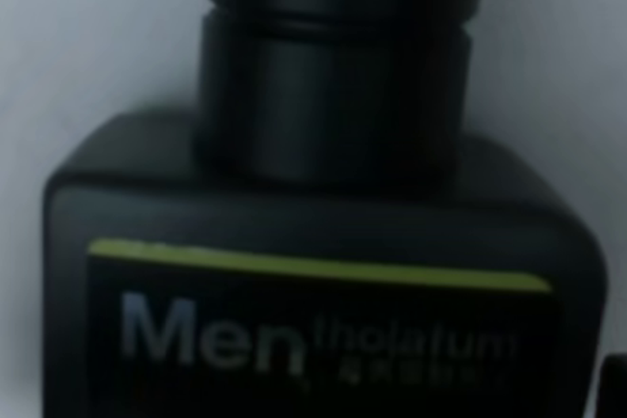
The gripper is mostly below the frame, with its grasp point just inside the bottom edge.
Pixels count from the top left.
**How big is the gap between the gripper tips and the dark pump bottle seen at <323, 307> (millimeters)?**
26mm.

